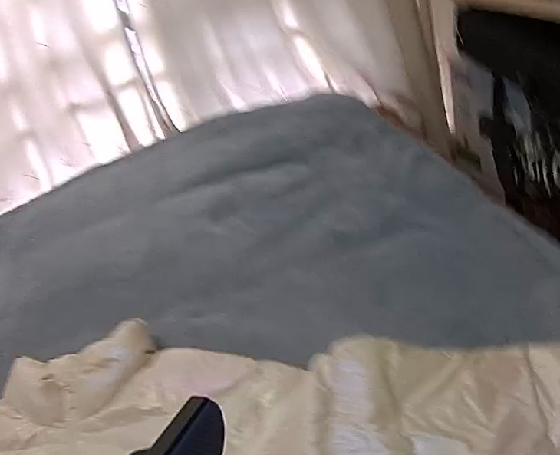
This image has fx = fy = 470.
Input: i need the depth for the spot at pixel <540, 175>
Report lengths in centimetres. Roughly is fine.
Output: about 82 centimetres
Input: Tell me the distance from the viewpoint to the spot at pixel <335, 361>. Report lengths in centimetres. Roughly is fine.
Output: about 41 centimetres
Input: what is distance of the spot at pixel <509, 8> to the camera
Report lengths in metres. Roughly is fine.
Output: about 0.79 metres
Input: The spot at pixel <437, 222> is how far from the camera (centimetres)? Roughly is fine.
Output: about 65 centimetres
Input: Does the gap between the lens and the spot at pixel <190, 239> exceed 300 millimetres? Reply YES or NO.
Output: YES
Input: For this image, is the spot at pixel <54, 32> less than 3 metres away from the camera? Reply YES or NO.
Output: YES
